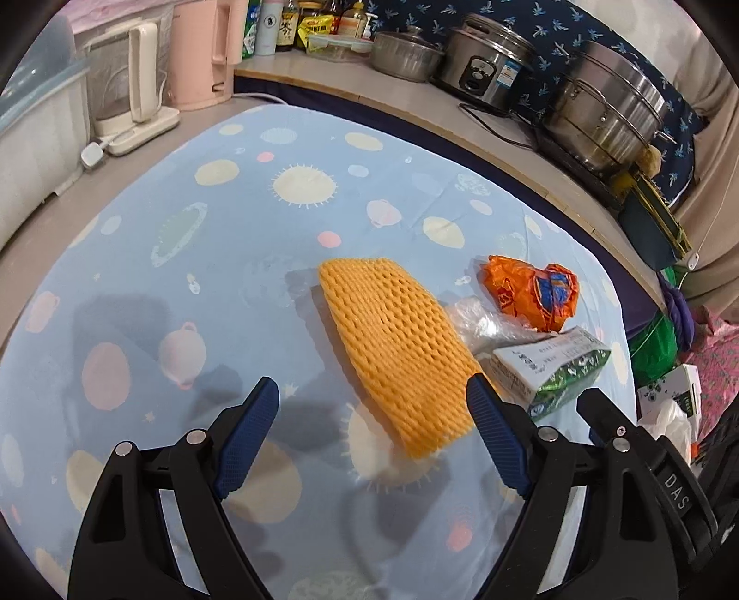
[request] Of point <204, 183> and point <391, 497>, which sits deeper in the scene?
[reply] point <204, 183>
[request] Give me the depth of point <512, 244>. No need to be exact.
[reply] 12 inches
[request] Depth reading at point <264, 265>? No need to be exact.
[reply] 8 inches
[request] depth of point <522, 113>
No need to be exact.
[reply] 29 inches
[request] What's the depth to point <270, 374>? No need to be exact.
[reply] 6 inches
